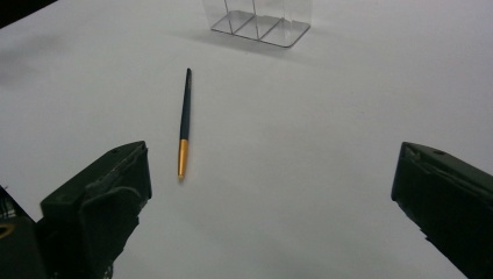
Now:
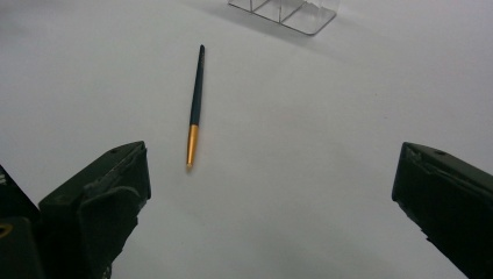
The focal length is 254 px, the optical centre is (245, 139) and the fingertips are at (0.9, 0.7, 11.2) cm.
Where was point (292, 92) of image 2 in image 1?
[274, 100]
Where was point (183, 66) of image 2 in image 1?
[172, 89]
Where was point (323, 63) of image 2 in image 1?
[301, 70]
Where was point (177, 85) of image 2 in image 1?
[167, 106]
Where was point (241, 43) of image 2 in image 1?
[224, 62]
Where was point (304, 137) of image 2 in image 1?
[288, 140]
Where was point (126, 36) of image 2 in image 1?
[120, 69]
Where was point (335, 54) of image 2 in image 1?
[311, 61]
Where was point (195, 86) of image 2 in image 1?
[184, 105]
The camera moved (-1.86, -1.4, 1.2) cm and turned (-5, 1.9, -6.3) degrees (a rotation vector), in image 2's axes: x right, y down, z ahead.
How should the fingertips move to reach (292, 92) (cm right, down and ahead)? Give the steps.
Match in image 1: (274, 100)
Lens distortion: small
Corrected for the turn = (274, 100) rotated by (5, -1.9, 6.3) degrees = (271, 80)
Shift in x = 271 - 292 = -21 px
Pixels from centre = 271 - 245 = 26 px
Depth = (focal length * move right - pixels from centre * move ahead) / shift = (254 * (-1.86) - 26 * 1.2) / (-21) = (-472.44 - 31.2) / (-21) = -503.64 / (-21) = 24.0 cm
Right of the camera = (x - centre x) * depth / focal length = (292 - 245) * 24.0 / 254 = 4.4 cm
Down from the camera = (y - centre y) * depth / focal length = (92 - 139) * 24.0 / 254 = -4.4 cm
From the fingertips = (right, down, depth) - fingertips = (4.4, -4.4, 24.0) - (0.9, 0.7, 11.2) = (3.5, -5.1, 12.8) cm
Would the fingertips close on that exact spot? no
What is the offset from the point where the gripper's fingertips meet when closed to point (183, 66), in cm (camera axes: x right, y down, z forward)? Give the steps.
Match in image 1: (172, 89)
Lens distortion: small
Corrected for the turn = (172, 89) rotated by (5, -1.9, 6.3) degrees = (168, 56)
Shift in x = 168 - 183 = -15 px
Pixels from centre = 168 - 245 = -77 px
Depth = (focal length * move right - pixels from centre * move ahead) / shift = (254 * (-1.86) - (-77) * 1.2) / (-15) = (-472.44 - (-92.4)) / (-15) = -380.04 / (-15) = 25.3 cm
Right of the camera = (x - centre x) * depth / focal length = (183 - 245) * 25.3 / 254 = -6.2 cm
Down from the camera = (y - centre y) * depth / focal length = (66 - 139) * 25.3 / 254 = -7.3 cm
From the fingertips = (right, down, depth) - fingertips = (-6.2, -7.3, 25.3) - (0.9, 0.7, 11.2) = (-7.1, -8.0, 14.1) cm
Would the fingertips close on that exact spot? no
